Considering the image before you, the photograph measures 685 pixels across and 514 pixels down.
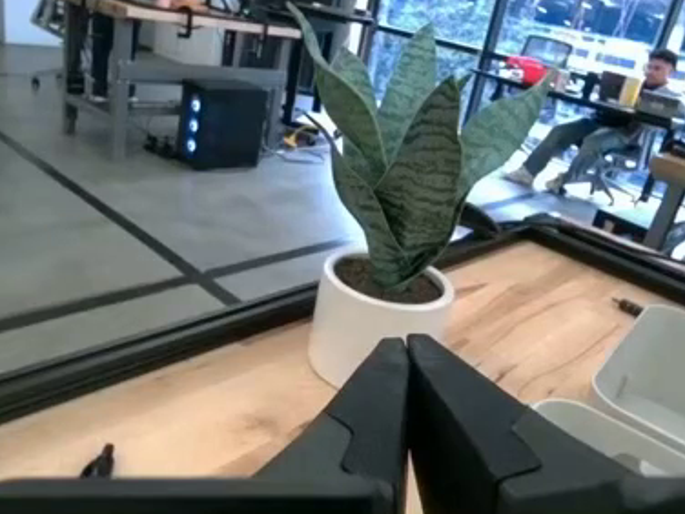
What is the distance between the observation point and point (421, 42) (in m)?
0.406

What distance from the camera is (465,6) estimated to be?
4716 mm

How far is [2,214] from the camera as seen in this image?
2.363 meters

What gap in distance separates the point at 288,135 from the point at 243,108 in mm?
803

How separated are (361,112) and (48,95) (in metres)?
4.364

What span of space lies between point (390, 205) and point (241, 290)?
185.8 centimetres

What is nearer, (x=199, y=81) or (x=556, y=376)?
(x=556, y=376)

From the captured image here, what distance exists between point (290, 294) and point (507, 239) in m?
0.382

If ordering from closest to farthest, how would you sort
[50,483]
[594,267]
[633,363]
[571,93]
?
[50,483] → [633,363] → [594,267] → [571,93]

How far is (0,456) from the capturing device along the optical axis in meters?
0.301

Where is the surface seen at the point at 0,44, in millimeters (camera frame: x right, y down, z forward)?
(-3030, -1881, 5231)

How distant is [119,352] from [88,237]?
2.131 meters

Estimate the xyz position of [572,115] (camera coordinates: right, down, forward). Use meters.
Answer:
(1.573, -0.963, 4.009)

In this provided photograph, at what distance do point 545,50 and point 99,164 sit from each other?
325.7 centimetres

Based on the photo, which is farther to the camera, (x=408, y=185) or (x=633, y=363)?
(x=633, y=363)

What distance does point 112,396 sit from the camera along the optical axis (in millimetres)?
358

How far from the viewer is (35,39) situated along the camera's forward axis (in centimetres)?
497.4

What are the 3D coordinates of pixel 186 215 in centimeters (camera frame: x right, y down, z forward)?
(-71.0, -18.6, 270.4)

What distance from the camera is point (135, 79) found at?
3038 millimetres

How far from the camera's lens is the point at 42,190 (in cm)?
264.1

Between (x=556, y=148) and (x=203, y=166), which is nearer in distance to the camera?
(x=203, y=166)

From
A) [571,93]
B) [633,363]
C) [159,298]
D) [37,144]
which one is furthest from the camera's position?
[571,93]

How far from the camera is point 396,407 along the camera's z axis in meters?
0.076
